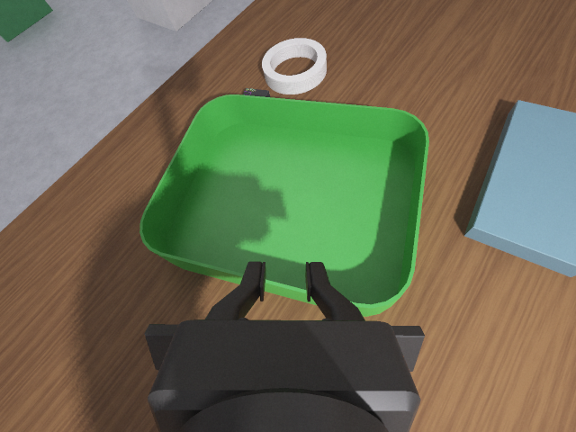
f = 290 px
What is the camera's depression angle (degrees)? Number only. 62
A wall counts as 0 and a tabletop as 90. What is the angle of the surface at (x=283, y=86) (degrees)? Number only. 0
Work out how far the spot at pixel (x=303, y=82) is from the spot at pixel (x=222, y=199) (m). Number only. 0.219
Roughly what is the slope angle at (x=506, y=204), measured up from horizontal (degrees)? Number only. 0
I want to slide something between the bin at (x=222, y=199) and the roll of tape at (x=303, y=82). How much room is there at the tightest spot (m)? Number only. 0.067
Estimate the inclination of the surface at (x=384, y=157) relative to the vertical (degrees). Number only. 90
